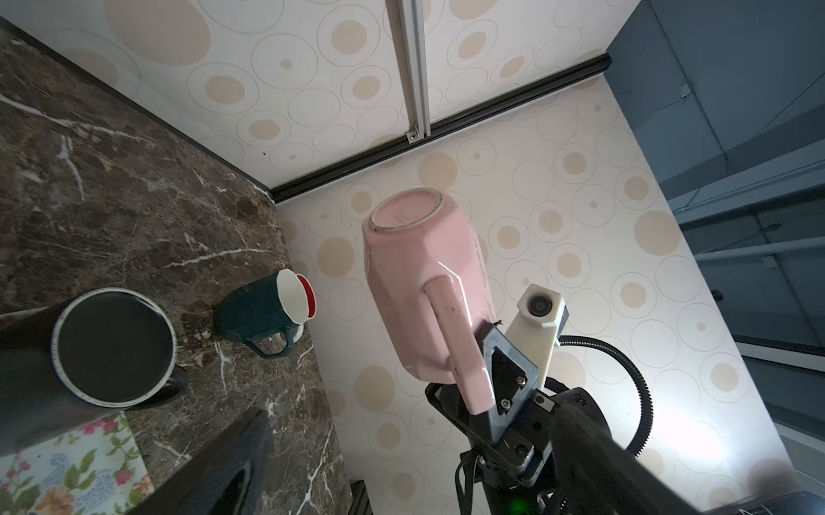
In the OpenGL convention, where the camera looks down the negative z axis, which object has a z value nearer to zero, the mug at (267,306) or the handle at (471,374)?
A) the handle
B) the mug
Answer:
A
In a depth map coloured red for near and blue for far, would the handle be bluer than the mug?
A) yes
B) no
Answer:
B
Which half of the photo should I crop off to remove the mug, left or right?
A) right
B) left
Answer:
B
To switch this shot from landscape to portrait, suppose you rotate it a quarter turn to the left, counterclockwise. Would the handle then sit above or below the mug?
A) below
B) above
Answer:
B
